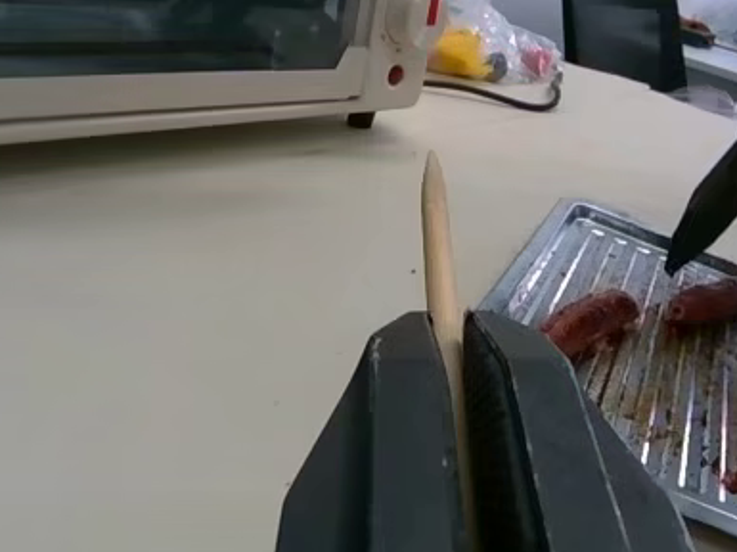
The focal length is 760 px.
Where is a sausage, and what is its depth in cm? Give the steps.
Pixel: (594, 319)
Edges: (582, 299), (602, 343)
Apparent span = sqrt((602 - 582)**2 + (343 - 299)**2) = 48 px
True span ~ 2.0 cm
Distance = focal length * true span / apparent span = 760 * 2.0 / 48 = 31.7 cm
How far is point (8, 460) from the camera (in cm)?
19.0
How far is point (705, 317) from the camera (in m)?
0.338
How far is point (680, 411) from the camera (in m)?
0.279
